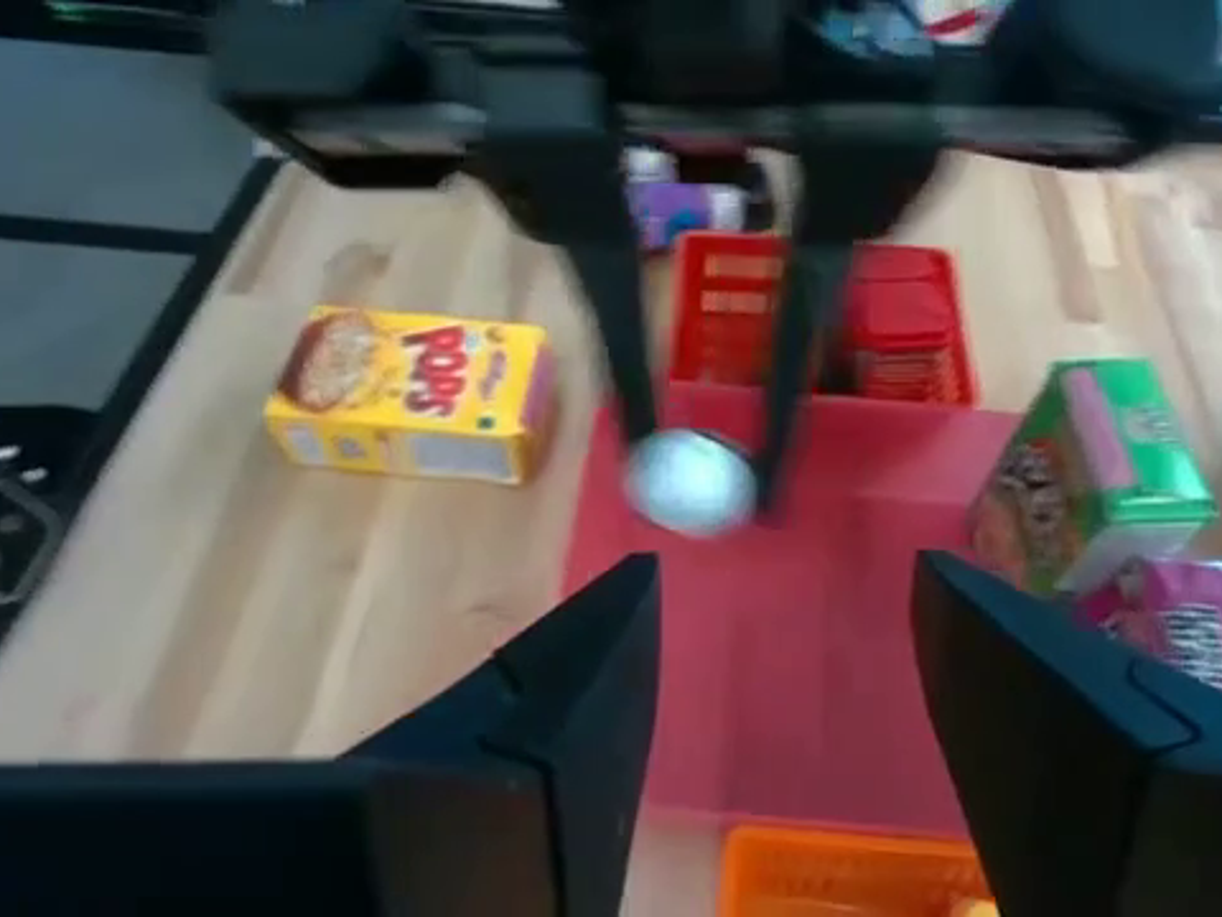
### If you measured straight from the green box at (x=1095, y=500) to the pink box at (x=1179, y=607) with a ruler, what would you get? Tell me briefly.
Straight line: 5.0 cm.

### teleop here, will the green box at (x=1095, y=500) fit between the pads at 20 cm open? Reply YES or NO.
YES

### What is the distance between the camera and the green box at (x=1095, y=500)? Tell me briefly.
Around 29.9 cm.

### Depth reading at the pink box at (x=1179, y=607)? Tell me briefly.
I'd say 26.3 cm.

